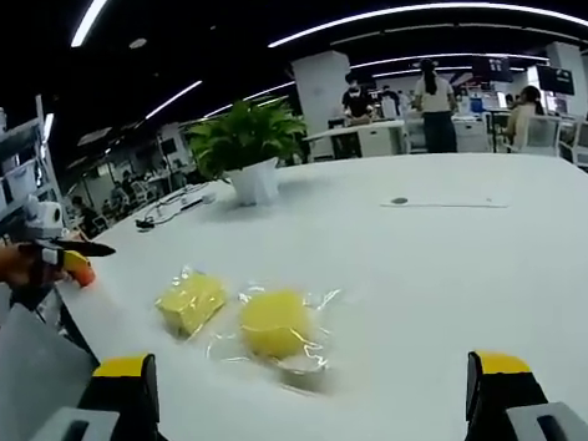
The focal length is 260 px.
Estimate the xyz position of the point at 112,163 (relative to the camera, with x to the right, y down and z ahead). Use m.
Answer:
(-4.416, -1.463, 5.194)

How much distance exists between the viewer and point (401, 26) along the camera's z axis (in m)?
3.615

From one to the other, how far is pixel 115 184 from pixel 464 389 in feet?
22.707

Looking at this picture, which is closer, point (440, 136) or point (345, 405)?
point (345, 405)

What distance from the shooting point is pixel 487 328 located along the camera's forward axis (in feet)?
0.643

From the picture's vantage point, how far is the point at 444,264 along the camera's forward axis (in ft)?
1.043

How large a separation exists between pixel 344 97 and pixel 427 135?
200.9cm

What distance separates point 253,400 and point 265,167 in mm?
674

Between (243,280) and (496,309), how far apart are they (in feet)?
1.213

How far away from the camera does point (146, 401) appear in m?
0.067

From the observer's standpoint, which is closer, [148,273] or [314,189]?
[148,273]

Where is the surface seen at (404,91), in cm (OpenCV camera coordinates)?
(259.5, -319.8, 544.0)

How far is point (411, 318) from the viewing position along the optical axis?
249 mm

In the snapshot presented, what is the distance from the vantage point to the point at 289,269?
419mm

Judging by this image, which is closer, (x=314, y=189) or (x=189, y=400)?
(x=189, y=400)

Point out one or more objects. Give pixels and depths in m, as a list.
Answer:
- rounded block (275, 322): 0.252 m
- squarish block (192, 303): 0.335 m
- potted plant (246, 147): 0.736 m

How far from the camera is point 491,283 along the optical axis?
0.252 meters

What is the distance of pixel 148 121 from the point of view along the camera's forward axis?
5.508 m
